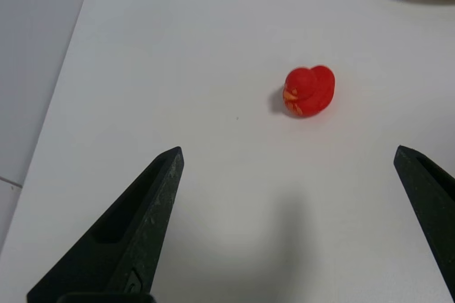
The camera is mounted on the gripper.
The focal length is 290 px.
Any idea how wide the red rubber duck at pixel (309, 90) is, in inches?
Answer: Roughly 1.8 inches.
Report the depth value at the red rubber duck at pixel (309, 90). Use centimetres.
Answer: The depth is 23.5 centimetres.
